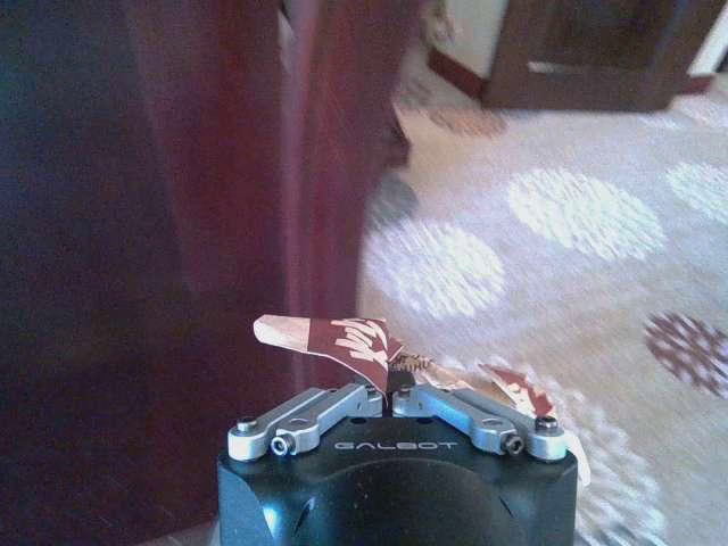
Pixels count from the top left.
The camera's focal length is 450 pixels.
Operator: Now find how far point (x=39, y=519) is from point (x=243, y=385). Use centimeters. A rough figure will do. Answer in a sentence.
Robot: The distance of point (x=243, y=385) from point (x=39, y=519) is about 28 centimeters.
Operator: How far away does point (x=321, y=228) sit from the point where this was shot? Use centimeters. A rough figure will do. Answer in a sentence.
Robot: The distance from the camera to point (x=321, y=228) comes out to 38 centimeters.
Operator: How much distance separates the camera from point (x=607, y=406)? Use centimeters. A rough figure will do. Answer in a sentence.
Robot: Point (x=607, y=406) appears at a camera distance of 79 centimeters.
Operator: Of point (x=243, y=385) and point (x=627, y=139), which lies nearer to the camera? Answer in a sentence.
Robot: Of point (x=243, y=385) and point (x=627, y=139), the shallower in depth is point (x=243, y=385).
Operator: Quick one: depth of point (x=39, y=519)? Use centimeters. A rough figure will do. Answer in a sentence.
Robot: The camera is separated from point (x=39, y=519) by 52 centimeters.
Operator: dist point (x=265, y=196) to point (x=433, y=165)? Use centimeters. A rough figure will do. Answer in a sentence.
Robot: The Euclidean distance from point (x=265, y=196) to point (x=433, y=165) measures 77 centimeters.
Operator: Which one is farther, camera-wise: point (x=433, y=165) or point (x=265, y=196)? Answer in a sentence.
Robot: Ranking point (x=433, y=165) and point (x=265, y=196) by depth, the farther comes out as point (x=433, y=165).
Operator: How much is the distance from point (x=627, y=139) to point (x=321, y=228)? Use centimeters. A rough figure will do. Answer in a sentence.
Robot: Measured in 3D, the distance from point (x=627, y=139) to point (x=321, y=228) is 171 centimeters.
